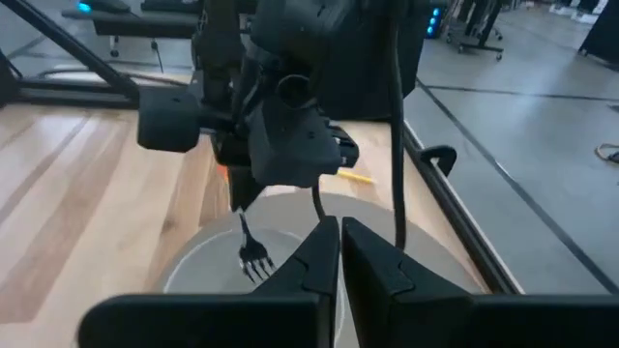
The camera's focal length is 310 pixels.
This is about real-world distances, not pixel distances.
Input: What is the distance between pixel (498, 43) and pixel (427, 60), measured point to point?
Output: Estimated: 147.9 cm.
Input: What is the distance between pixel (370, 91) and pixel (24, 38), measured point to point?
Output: Estimated: 361.6 cm.
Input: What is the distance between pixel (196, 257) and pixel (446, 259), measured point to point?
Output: Estimated: 30.3 cm.
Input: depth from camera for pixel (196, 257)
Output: I'd say 29.2 cm.
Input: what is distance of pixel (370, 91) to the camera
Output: Approximately 16.5 cm.
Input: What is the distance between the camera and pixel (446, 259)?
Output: Approximately 40.5 cm.
